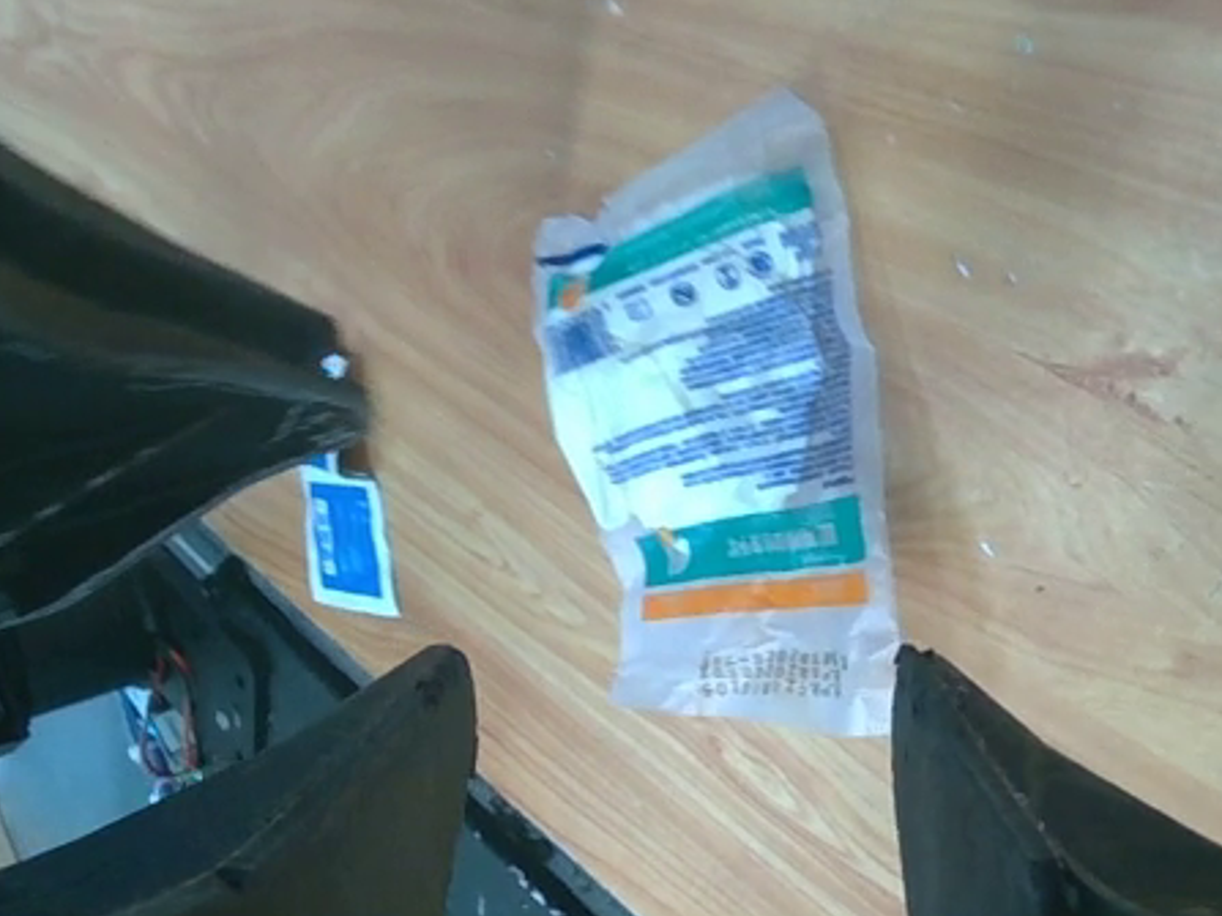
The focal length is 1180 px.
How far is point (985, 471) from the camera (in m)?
0.23
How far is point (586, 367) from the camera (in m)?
0.27
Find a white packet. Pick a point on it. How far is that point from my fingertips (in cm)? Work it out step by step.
Where the fingertips would meet: pixel (668, 677), depth ≈ 14.9 cm
White packet: pixel (706, 351), depth ≈ 25.6 cm
Ahead = object depth - fingertip depth = 25.6 - 14.9 = 10.7 cm
Right of the fingertips ≈ 0.4 cm
Down from the fingertips ≈ -5.8 cm
Distance = sqrt(ahead^2 + right^2 + down^2) = sqrt(10.7^2 + 0.4^2 + (-5.8)^2) = 12.2 cm
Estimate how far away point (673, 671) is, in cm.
27.7
